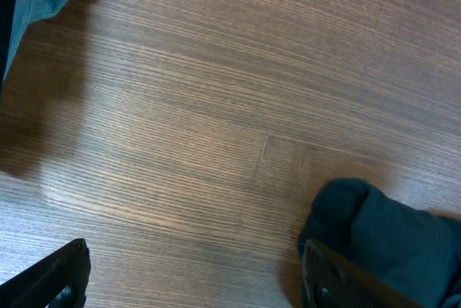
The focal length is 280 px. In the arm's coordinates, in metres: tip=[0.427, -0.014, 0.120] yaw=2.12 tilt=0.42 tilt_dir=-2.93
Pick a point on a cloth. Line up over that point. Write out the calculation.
Cloth: at (407, 244)
Going straight down, the gripper lands at: (172, 186)
Gap right in the picture ≈ 0.192 m
Gap up in the picture ≈ -0.047 m
Picture right, in the arm's axes = (cos(yaw), sin(yaw)) = (cos(2.12), sin(2.12)) = (-0.522, 0.853)
Picture up, in the arm's axes = (-sin(yaw), cos(yaw)) = (-0.853, -0.522)
Move = gap right × picture right + gap up × picture up = 0.192 × (-0.522, 0.853) + (-0.047) × (-0.853, -0.522) = (-0.060, 0.188) m
New position = tip + move = (0.427, -0.014) + (-0.060, 0.188) = (0.367, 0.174) m
Length of the move = √((-0.060)² + 0.188²) = 0.197 m
Lined up before the move (within 0.02 m)? 0.197 ≥ 0.02, so no
